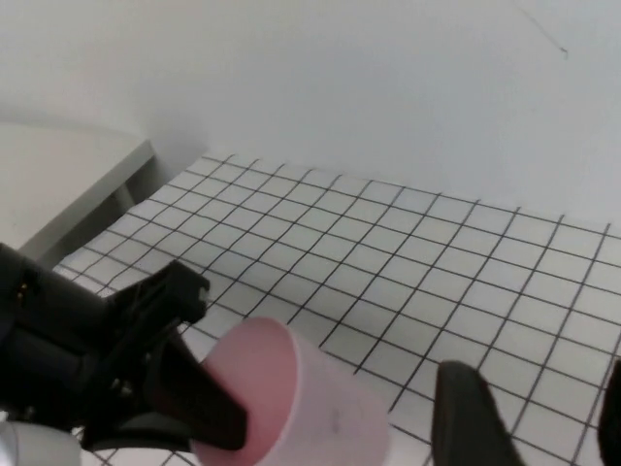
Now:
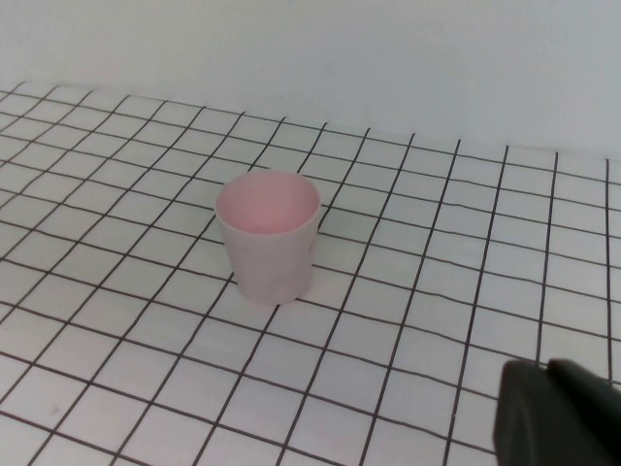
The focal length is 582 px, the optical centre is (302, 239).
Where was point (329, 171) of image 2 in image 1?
[548, 262]
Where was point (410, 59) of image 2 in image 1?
out of view
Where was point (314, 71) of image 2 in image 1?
[534, 164]
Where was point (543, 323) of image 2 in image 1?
out of view
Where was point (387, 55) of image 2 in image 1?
[614, 153]
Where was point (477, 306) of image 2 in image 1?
out of view
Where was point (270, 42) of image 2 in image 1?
[491, 138]
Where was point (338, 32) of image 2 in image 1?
[562, 132]
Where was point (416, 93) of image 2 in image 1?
out of view
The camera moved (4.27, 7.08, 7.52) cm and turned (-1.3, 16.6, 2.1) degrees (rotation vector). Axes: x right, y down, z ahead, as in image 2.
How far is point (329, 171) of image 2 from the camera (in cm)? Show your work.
In image 1: (548, 262)
Lens distortion: small
Corrected for the turn = (548, 262) rotated by (1.3, -16.6, -2.1) degrees = (367, 242)
Disparity in y = 242 - 171 = 71 px
Pixels from centre = 242 - 239 = 3 px
Depth = (focal length * move down - pixels from centre * move ahead) / disparity = (582 * 7.08 - 3 * 7.52) / 71 = (4120.56 - 22.56) / 71 = 4098 / 71 = 57.7 cm
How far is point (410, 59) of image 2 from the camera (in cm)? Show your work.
In image 1: out of view, so can't triangulate
Depth by eye ≈ 56.6 cm
